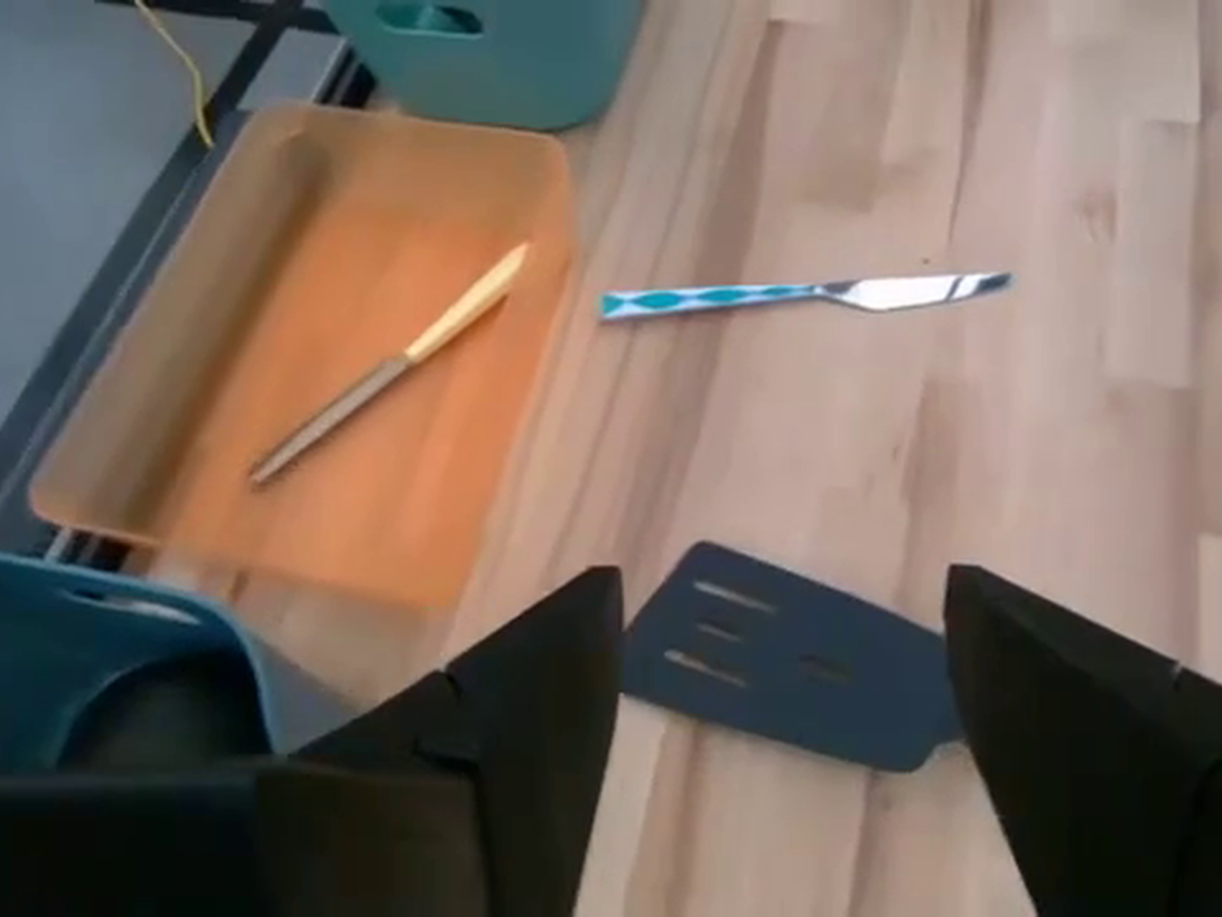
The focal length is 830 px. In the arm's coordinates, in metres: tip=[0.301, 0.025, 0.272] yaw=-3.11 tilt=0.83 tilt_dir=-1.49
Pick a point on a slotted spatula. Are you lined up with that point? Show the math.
Slotted spatula: pixel (787, 655)
Spot straight below the gripper: (771, 807)
Offset right in the image ≈ 0.009 m
Offset up in the image ≈ 0.062 m
Image right, in the arm's axes = (cos(yaw), sin(yaw)) = (cos(-3.11), sin(-3.11)) = (-1.000, -0.032)
Image up, in the arm's axes = (-sin(yaw), cos(yaw)) = (0.032, -1.000)
Move = offset right × image right + offset up × image up = 0.009 × (-1.000, -0.032) + 0.062 × (0.032, -1.000) = (-0.007, -0.062) m
Goal = tip + move = (0.301, 0.025) + (-0.007, -0.062) = (0.294, -0.037) m
Distance to move = √((-0.007)² + (-0.062)²) = 0.062 m
Lined up (within 0.02 m)? 0.062 ≥ 0.02, so no
